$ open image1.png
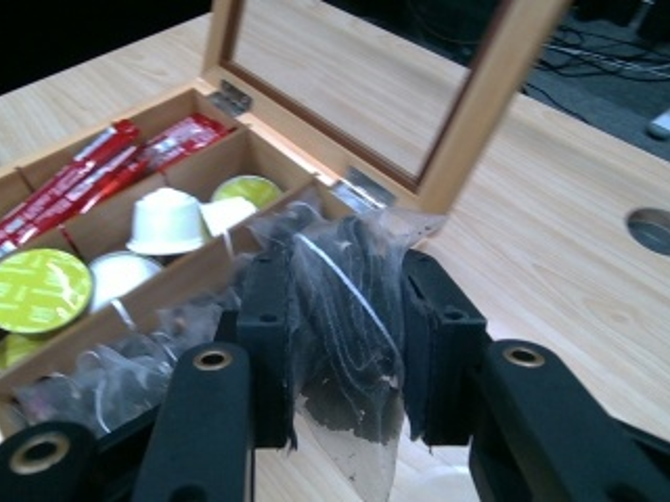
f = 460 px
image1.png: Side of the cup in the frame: left.
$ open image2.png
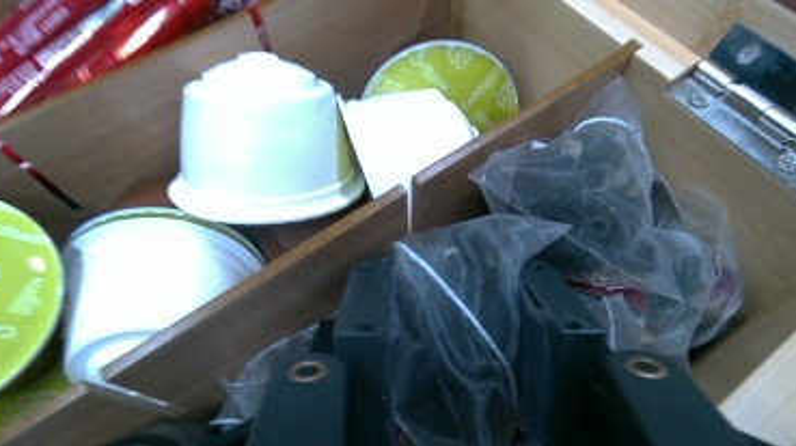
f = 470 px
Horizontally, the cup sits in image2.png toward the left.
